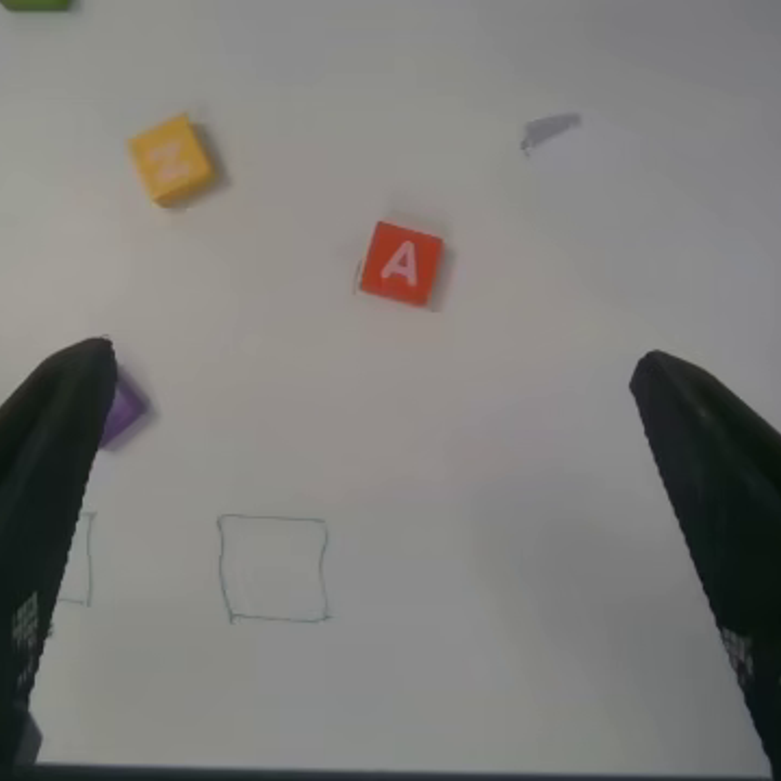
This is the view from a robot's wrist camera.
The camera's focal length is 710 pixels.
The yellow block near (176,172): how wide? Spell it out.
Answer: One inch
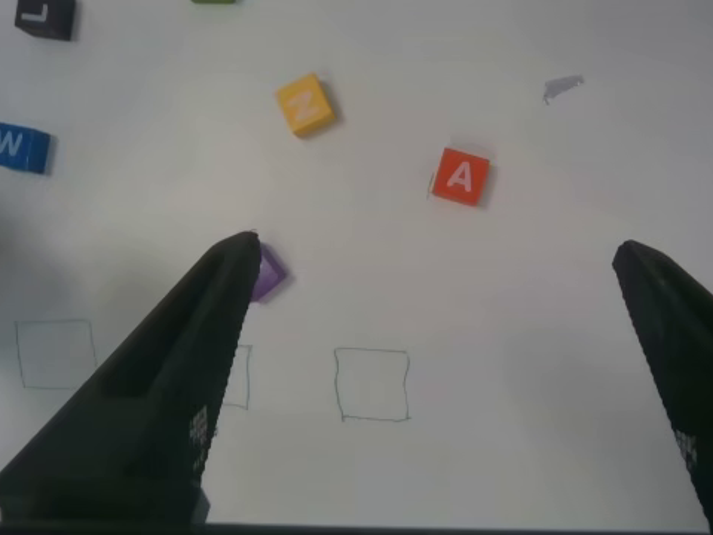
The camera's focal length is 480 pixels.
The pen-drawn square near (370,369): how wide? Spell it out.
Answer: Two inches
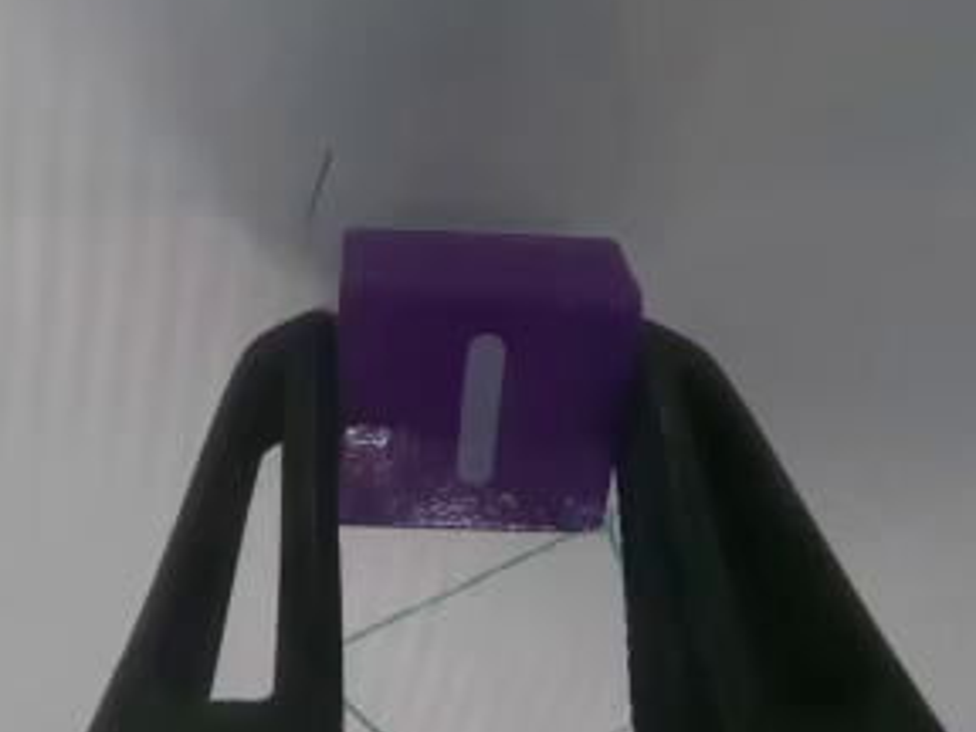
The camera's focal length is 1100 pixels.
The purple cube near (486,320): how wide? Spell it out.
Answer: One inch
